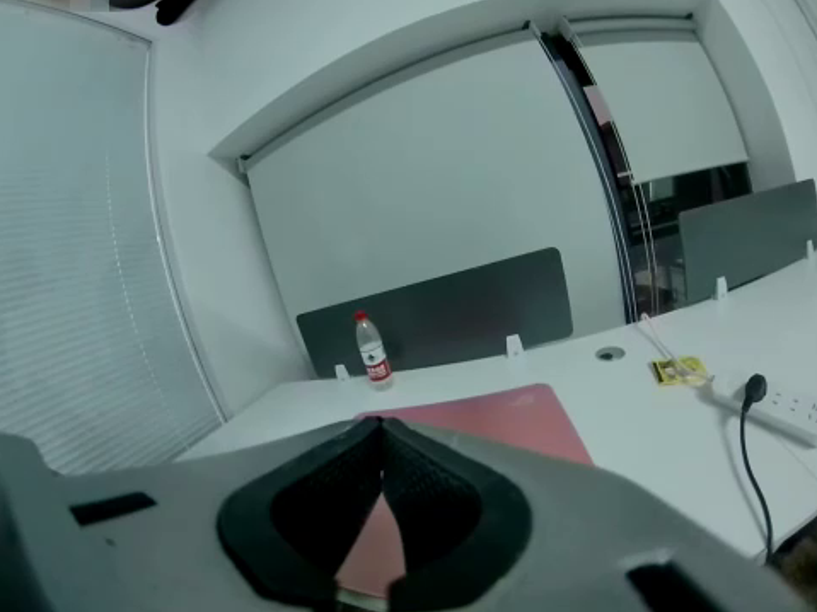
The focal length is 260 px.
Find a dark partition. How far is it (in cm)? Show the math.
Position in the image: (447, 311)
Endpoints: (426, 279), (448, 362)
Apparent span = sqrt((448 - 426)**2 + (362 - 279)**2) = 86 px
True span ~ 24.7 cm
Depth = focal length * true span / apparent span = 260 * 24.7 / 86 = 74.7 cm
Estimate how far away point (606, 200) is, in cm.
63.5
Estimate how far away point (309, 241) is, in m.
1.014
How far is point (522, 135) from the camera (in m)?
0.685
